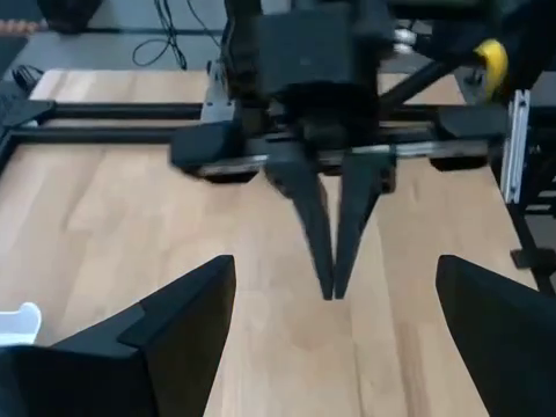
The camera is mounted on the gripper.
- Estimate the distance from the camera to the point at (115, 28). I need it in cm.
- 218.4 cm.
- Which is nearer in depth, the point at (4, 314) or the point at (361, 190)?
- The point at (361, 190).
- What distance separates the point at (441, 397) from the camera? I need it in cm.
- 37.9 cm.
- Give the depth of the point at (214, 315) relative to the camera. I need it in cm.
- 8.9 cm.
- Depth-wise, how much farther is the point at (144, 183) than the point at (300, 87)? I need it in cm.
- 37.3 cm.
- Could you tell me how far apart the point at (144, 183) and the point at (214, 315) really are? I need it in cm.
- 48.9 cm.
